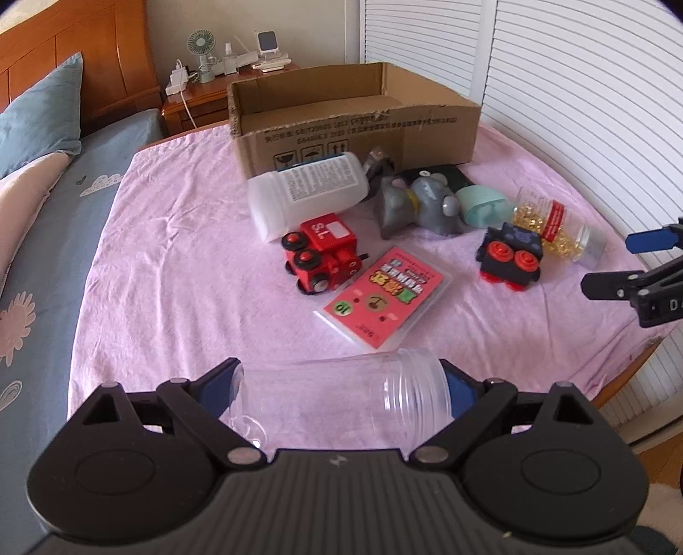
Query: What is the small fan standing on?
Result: The small fan is standing on the wooden bedside table next to the bed.
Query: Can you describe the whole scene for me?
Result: A table covered with a pink cloth stands beside a bed, with an open box and several small items on it, including toy vehicles, a flat pink pack and plastic containers. A gripper in the foreground is holding a clear container. Behind the table are a wooden nightstand and white slatted doors.
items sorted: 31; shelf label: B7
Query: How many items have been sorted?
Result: 31 items
Query: Pixel [115, 148] to the pink cloth at [179, 256], how far?
Result: Roughly 68.5 cm in a straight line.
Query: Straight-line distance, pixel [564, 252] to the brown cardboard box at [354, 128]?
Result: 21.1 cm or so.
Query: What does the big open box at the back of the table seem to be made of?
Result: Brown cardboard
Query: Who is nearer to the camera, the pink card pack at [382, 295] or pixel [256, 67]?
Result: the pink card pack at [382, 295]
